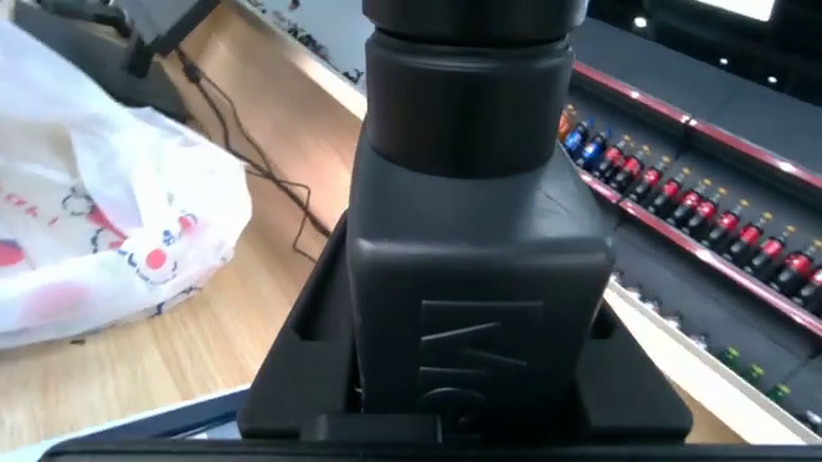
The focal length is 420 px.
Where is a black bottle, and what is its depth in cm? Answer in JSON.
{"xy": [714, 239], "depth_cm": 164.2}
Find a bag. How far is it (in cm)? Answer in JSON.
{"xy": [126, 200], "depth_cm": 29.7}
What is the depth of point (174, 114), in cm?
54.8
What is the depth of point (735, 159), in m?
1.719
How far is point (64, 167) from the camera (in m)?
0.309
